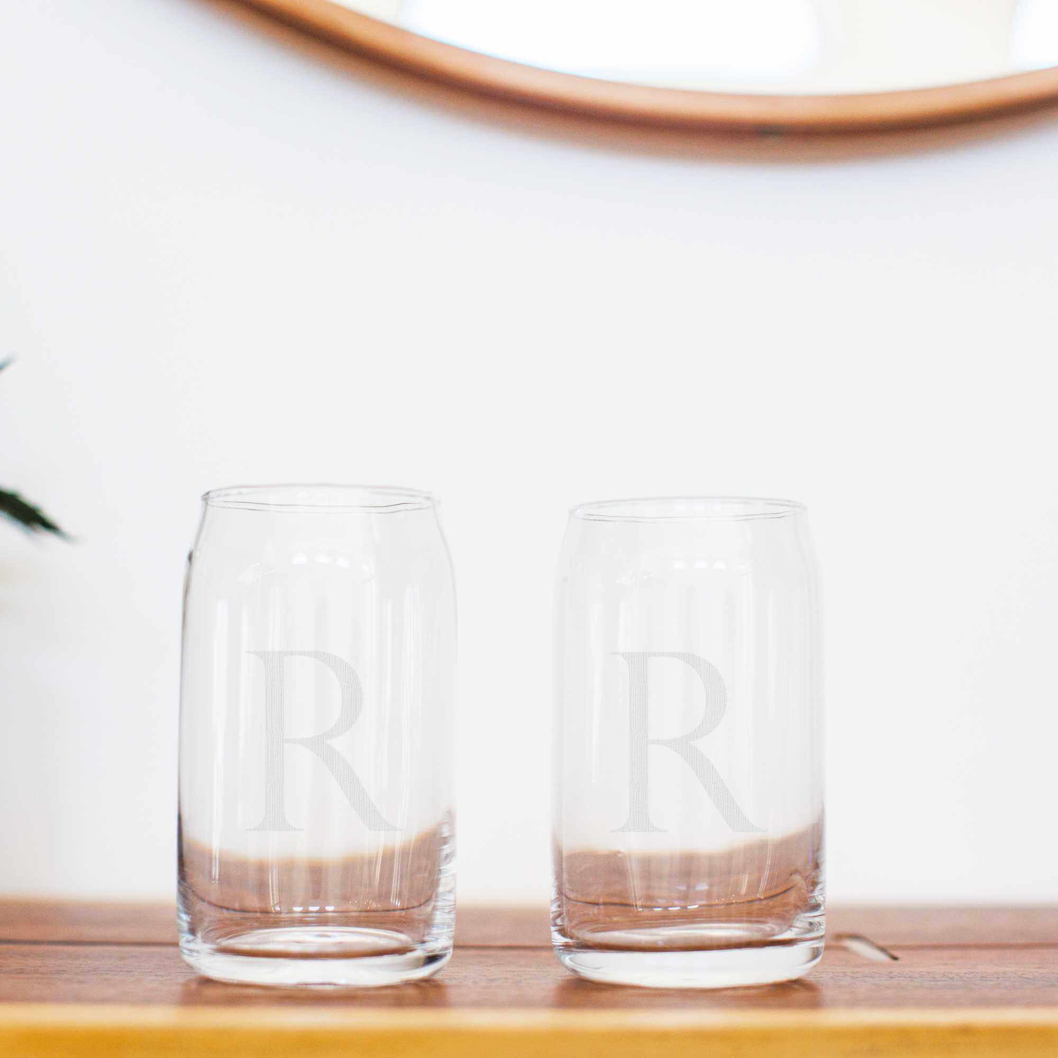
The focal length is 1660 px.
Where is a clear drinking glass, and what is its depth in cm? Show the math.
Position in the image: (317, 738)
Edges: (313, 984), (317, 484)
Span in pixels = sqrt((317 - 313)^2 + (984 - 484)^2) = 500 px
Physical span: about 13.4 cm
Distance = focal length * physical span / span in pixels = 1660 * 13.4 / 500 = 44.5 cm
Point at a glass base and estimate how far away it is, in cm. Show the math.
Position in the image: (315, 958)
Edges: (180, 952), (450, 956)
Span in pixels = sqrt((450 - 180)^2 + (956 - 952)^2) = 270 px
Physical span: about 7.0 cm
Distance = focal length * physical span / span in pixels = 1660 * 7.0 / 270 = 43.0 cm
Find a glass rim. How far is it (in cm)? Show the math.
Position in the image: (687, 509)
Edges: (569, 511), (806, 507)
Span in pixels = sqrt((806 - 569)^2 + (511 - 507)^2) = 237 px
Physical span: about 6.6 cm
Distance = focal length * physical span / span in pixels = 1660 * 6.6 / 237 = 46.2 cm
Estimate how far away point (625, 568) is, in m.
0.45
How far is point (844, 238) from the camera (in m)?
0.61
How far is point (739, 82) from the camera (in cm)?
59.2
